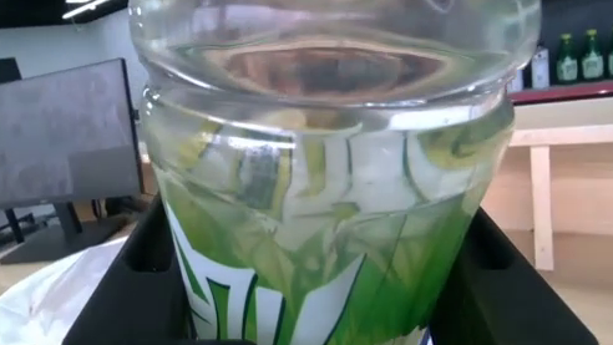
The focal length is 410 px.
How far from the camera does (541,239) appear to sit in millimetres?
566

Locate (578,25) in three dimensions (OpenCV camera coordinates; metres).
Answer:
(1.148, -0.624, 1.784)

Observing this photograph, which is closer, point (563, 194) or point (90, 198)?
point (563, 194)

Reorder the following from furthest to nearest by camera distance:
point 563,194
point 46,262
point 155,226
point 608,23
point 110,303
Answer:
point 608,23
point 46,262
point 563,194
point 155,226
point 110,303

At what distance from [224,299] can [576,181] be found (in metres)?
0.614

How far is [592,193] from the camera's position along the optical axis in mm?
563

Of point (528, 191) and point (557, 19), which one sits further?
point (557, 19)

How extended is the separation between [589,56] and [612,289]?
160.5cm

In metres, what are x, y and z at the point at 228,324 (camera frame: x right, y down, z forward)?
(-0.016, 0.030, 0.081)

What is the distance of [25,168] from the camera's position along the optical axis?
870 mm

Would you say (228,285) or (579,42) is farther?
(579,42)

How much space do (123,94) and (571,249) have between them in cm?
82.6

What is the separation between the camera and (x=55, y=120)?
84.7cm

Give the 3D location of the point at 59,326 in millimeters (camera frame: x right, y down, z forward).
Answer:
(-331, 207, 521)

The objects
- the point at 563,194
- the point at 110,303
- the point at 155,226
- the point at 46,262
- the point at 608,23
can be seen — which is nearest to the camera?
the point at 110,303

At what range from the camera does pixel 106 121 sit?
83.8 centimetres

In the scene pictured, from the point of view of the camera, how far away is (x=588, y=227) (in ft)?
1.909

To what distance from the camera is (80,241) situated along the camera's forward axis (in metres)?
0.889

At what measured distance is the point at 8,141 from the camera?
2.832ft

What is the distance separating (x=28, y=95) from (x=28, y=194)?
226 millimetres

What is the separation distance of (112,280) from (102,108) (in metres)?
0.867

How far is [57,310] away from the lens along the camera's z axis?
0.566 metres
